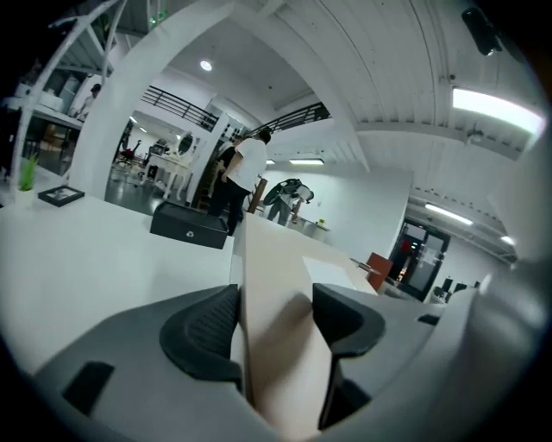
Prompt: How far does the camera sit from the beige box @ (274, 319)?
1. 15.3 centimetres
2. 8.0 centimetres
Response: 2. 8.0 centimetres

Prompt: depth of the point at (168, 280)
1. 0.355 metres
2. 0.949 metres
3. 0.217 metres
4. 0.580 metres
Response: 3. 0.217 metres

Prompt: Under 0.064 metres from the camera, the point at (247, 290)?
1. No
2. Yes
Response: 1. No

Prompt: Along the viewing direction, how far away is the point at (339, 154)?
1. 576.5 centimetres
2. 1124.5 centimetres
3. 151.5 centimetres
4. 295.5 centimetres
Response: 4. 295.5 centimetres

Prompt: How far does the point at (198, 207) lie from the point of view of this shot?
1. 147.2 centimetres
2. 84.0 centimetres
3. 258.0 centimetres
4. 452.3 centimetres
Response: 3. 258.0 centimetres

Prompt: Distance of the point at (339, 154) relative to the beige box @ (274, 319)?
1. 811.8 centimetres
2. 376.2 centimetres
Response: 2. 376.2 centimetres

